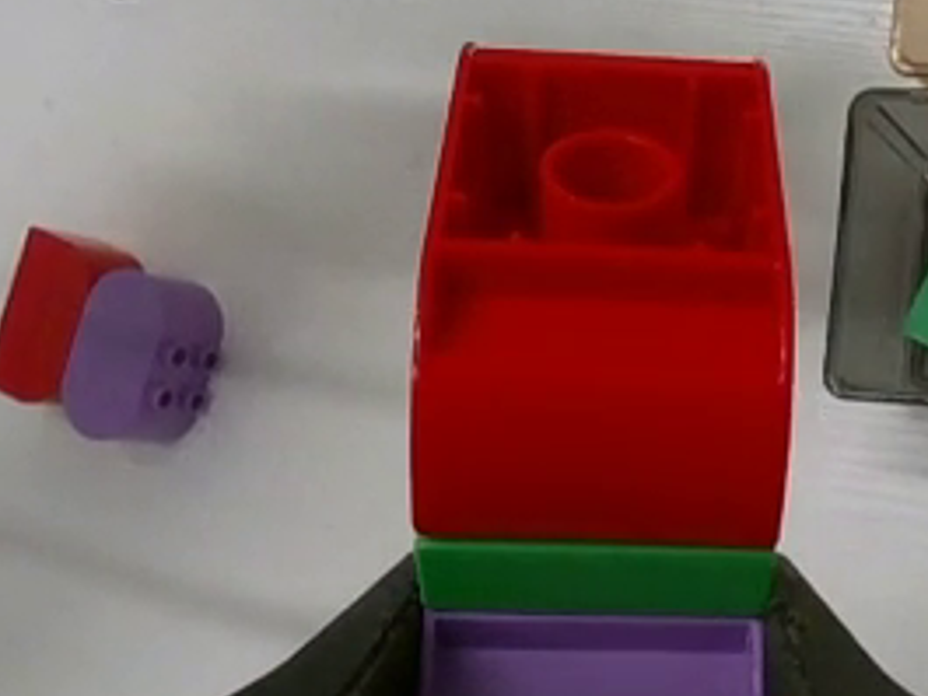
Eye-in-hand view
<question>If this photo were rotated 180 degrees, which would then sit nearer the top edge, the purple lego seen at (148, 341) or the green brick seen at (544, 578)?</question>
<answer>the green brick</answer>
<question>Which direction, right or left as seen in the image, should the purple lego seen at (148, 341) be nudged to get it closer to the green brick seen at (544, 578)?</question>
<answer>right</answer>
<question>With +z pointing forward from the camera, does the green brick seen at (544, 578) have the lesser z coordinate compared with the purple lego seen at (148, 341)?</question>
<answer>yes</answer>
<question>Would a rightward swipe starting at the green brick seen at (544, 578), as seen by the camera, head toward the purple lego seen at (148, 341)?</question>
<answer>no</answer>
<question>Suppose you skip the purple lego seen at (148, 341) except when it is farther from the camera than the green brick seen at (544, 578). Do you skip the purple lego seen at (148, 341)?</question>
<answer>no</answer>
